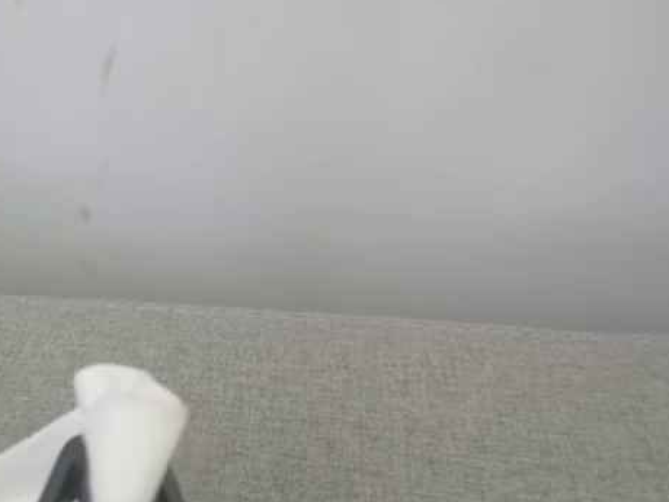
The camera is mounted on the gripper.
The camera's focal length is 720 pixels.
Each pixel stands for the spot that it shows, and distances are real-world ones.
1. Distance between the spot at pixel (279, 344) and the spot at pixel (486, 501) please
It comes to 7.3 cm.
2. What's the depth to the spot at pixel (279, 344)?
22.0 cm or so.
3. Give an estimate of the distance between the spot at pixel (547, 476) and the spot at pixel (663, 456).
About 2.8 cm.
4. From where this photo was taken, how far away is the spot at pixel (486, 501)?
Somewhere near 18.1 cm.
